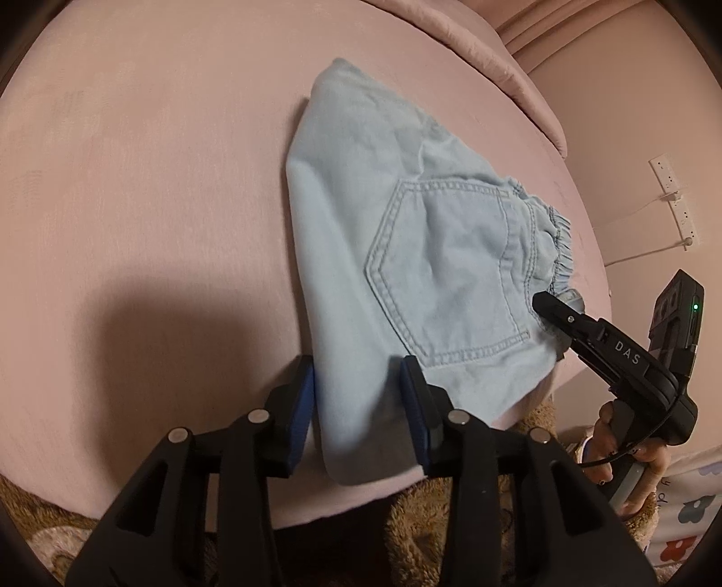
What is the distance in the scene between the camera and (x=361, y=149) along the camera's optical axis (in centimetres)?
12.7

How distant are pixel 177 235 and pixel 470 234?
0.499ft

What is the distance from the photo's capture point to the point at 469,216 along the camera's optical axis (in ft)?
0.491

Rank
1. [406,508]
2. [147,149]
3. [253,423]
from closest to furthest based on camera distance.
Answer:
[253,423] → [147,149] → [406,508]

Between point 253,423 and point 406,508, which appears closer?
point 253,423

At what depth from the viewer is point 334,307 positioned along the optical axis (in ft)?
0.373

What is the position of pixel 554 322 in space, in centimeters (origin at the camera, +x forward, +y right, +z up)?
(17.3, 14.4, -2.0)

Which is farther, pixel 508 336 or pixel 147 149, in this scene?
pixel 508 336

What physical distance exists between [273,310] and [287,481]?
0.248ft

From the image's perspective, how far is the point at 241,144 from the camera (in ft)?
0.396

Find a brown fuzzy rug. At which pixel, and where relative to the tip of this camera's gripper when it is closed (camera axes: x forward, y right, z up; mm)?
(432, 510), offset (21, 51, -121)

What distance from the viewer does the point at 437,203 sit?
143mm

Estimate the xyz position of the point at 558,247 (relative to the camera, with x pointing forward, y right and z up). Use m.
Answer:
(0.195, 0.170, 0.041)

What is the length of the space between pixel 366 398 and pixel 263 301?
0.059m

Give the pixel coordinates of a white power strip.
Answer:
(674,198)

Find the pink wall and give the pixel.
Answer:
(632,113)

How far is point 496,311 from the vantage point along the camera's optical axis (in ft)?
0.524

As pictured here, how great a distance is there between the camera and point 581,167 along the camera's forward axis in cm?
91.4

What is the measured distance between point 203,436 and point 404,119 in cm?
17.6

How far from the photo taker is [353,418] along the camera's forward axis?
4.21 inches
